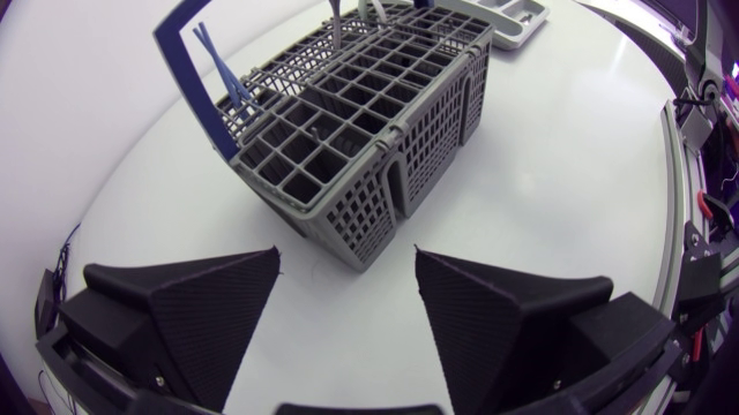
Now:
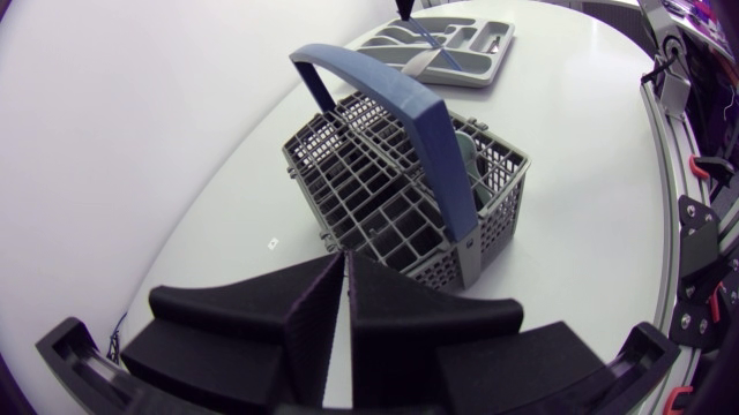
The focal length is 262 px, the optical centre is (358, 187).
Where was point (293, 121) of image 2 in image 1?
[293, 41]
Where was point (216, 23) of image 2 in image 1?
out of view
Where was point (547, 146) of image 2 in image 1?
[568, 125]
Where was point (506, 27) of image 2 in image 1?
[541, 8]
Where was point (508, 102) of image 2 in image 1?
[532, 72]
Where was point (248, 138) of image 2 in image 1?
[240, 53]
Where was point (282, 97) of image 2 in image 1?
[286, 19]
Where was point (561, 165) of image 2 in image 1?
[580, 147]
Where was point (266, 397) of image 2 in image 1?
on the gripper
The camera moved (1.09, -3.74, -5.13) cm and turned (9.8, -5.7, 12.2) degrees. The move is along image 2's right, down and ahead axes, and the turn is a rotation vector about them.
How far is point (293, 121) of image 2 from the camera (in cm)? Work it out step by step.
In image 1: (293, 41)
Lens distortion: too large to triangulate
Depth by eye ≈ 59.6 cm
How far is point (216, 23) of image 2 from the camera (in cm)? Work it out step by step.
In image 1: out of view, so can't triangulate
Depth by eye ≈ 51.8 cm
